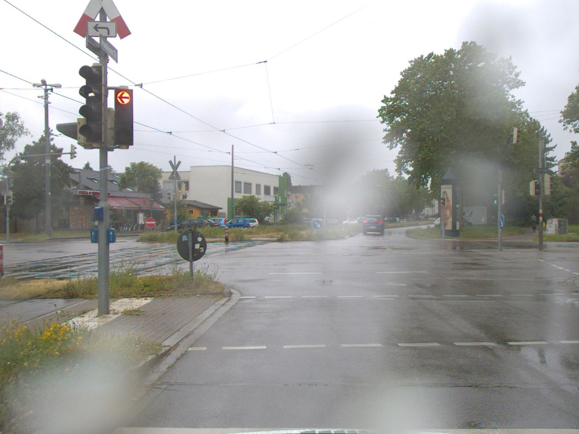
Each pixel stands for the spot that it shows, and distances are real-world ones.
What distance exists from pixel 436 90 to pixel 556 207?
28447 millimetres

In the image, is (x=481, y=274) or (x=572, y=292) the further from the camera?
(x=481, y=274)

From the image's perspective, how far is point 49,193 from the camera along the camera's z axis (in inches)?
1688

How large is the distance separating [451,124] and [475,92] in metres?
3.64

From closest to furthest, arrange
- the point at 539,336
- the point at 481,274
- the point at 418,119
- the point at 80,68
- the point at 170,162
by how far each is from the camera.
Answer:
the point at 539,336
the point at 80,68
the point at 481,274
the point at 170,162
the point at 418,119

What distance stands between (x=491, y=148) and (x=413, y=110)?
7.56m

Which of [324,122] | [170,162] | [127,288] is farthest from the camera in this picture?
[170,162]

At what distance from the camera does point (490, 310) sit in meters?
9.34

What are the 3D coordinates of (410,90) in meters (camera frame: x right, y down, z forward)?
(10.47, -10.41, 50.03)

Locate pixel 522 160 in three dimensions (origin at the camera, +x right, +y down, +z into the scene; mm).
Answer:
(20356, -4739, 50091)

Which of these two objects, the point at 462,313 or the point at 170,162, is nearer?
the point at 462,313

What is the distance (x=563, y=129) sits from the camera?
40771 mm

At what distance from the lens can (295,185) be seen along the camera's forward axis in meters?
36.0

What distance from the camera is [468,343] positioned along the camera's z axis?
23.0 ft

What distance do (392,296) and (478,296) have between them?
1.64 metres

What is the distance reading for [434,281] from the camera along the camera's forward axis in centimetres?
1359

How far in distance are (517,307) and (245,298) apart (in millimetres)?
4766

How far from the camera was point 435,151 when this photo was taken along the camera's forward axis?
48.9 meters

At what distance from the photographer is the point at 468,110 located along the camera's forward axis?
48.2 meters

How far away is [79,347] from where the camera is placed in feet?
17.1

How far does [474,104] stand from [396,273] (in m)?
36.6

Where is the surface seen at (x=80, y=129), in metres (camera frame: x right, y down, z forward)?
(-3.08, -1.23, 8.76)
